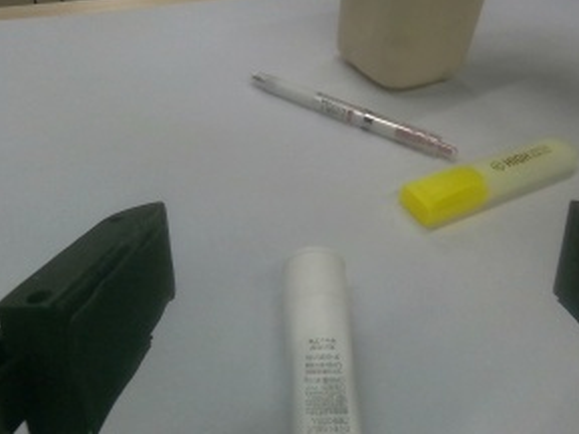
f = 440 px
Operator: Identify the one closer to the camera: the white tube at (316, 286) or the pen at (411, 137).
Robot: white tube
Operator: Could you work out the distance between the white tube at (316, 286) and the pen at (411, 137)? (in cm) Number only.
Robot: 13.9
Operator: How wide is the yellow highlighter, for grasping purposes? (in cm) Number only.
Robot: 2.2
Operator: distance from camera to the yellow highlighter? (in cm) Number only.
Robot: 21.8
